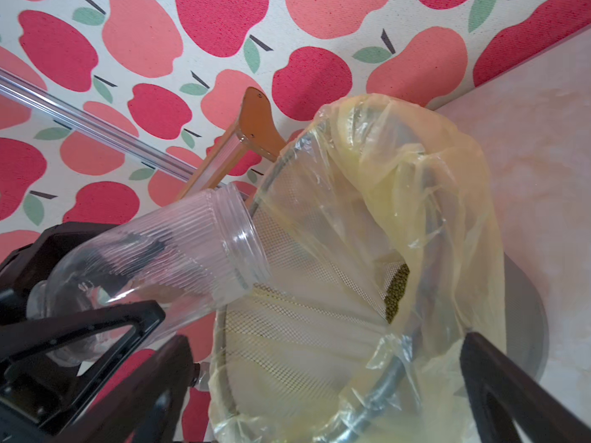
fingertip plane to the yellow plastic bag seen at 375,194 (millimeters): 109
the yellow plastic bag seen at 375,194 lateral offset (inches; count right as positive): 1.4
